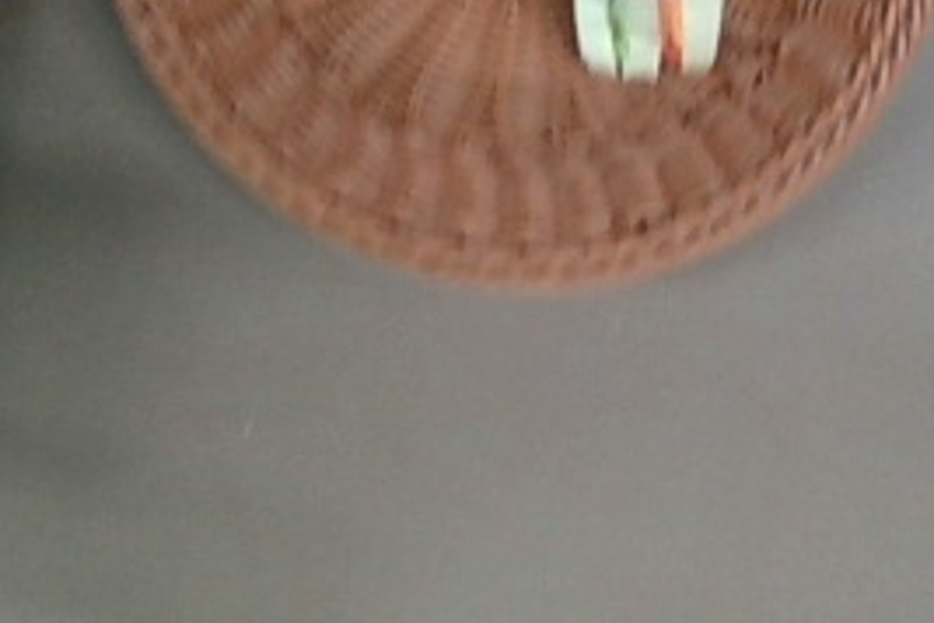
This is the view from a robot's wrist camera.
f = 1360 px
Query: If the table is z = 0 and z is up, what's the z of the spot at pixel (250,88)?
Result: 3.3 cm.
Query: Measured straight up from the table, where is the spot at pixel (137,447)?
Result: 0.0 cm.
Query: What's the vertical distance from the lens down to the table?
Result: 51.5 cm.
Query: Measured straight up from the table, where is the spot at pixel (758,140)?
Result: 3.9 cm.
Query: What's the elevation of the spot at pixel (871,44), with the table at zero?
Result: 4.9 cm.
